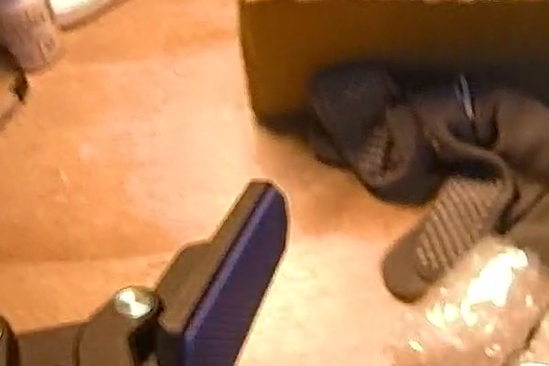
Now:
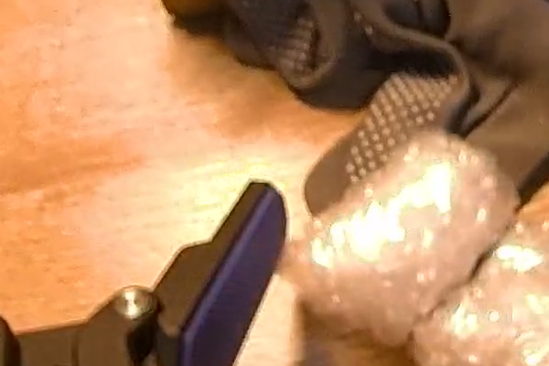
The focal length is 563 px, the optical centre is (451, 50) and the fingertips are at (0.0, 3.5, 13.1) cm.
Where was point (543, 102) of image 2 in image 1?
out of view
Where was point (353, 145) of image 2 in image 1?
[421, 235]
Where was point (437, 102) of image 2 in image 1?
[488, 202]
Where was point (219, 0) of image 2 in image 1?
[306, 109]
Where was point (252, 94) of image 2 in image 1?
[332, 189]
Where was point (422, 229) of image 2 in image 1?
[487, 313]
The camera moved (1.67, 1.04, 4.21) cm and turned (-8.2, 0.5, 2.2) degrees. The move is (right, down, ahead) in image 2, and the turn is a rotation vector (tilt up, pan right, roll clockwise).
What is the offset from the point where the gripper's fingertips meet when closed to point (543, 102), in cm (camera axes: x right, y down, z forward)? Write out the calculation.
Match in image 1: out of view, so can't triangulate
Depth by eye ≈ 16.3 cm
Right of the camera = (x - centre x) × depth / focal length = (543 - 451) × 16.3 / 563 = 2.7 cm
Down from the camera = (y - centre y) × depth / focal length = (102 - 50) × 16.3 / 563 = 1.5 cm
From the fingertips = (right, down, depth) - fingertips = (2.7, 1.5, 16.3) - (0.0, 3.5, 13.1) = (2.7, -2.0, 3.2) cm
Would the fingertips close on that exact spot? no
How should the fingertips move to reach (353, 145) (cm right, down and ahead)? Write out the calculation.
Match in image 1: (421, 235)
Lens distortion: small
With the camera's turn undone = (421, 235) rotated by (8.2, -0.5, -2.2) degrees = (423, 150)
Disparity in x = 423 - 353 = 70 px
Pixels from centre = 423 - 451 = -28 px
Depth = (focal length × move right - pixels from centre × move ahead) / disparity = (563 × 1.67 - (-28) × 4.21) / 70 = (940.21 - (-117.88)) / 70 = 1058.09 / 70 = 15.1 cm
Right of the camera = (x - centre x) × depth / focal length = (353 - 451) × 15.1 / 563 = -2.6 cm
Down from the camera = (y - centre y) × depth / focal length = (145 - 50) × 15.1 / 563 = 2.5 cm
From the fingertips = (right, down, depth) - fingertips = (-2.6, 2.5, 15.1) - (0.0, 3.5, 13.1) = (-2.6, -1.0, 2.0) cm
Would the fingertips close on that exact spot? no
